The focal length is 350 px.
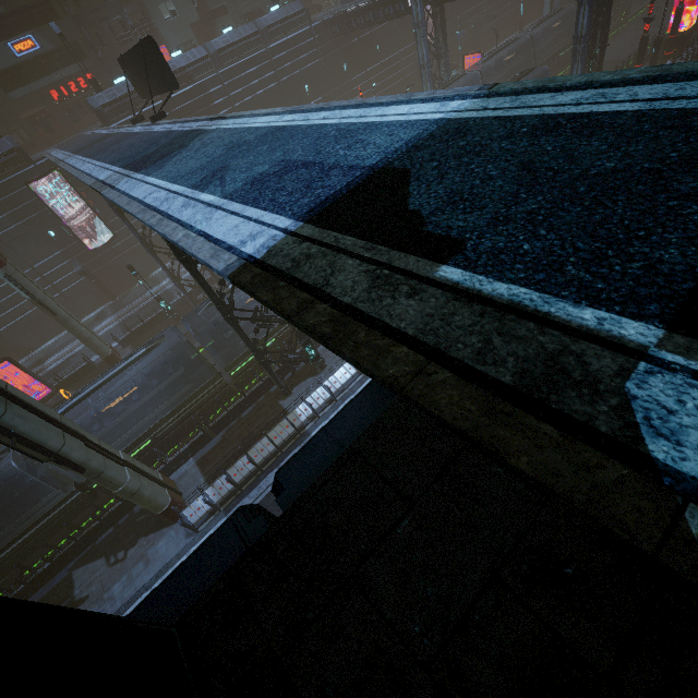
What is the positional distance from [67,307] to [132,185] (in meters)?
32.7

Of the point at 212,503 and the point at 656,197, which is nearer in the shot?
the point at 656,197

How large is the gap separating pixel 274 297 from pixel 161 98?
3989cm

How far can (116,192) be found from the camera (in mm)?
8836

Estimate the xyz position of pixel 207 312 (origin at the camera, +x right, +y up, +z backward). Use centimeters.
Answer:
(-1100, 284, -2717)

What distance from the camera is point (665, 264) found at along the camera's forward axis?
2.12m

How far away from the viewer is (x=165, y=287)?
1319 inches

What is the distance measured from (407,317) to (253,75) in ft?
144

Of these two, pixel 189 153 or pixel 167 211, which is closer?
pixel 167 211

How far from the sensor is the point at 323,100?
40875mm

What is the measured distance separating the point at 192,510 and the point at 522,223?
56.5 ft

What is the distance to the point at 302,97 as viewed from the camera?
3944 centimetres

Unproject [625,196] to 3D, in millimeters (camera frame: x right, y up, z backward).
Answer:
(2098, 1155, -2648)

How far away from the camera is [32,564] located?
17.6m

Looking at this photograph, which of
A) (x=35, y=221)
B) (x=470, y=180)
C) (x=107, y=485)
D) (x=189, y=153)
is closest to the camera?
(x=470, y=180)

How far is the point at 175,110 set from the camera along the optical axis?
107 feet

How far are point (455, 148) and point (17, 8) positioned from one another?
1915 inches

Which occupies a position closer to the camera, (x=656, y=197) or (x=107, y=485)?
(x=656, y=197)

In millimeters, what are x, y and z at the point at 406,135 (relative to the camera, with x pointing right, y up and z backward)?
(825, 3071, -5027)

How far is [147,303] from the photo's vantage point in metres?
32.2

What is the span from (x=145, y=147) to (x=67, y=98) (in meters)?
36.9

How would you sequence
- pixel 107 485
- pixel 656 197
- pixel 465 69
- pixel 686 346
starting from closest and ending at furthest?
1. pixel 686 346
2. pixel 656 197
3. pixel 107 485
4. pixel 465 69

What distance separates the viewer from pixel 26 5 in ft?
101
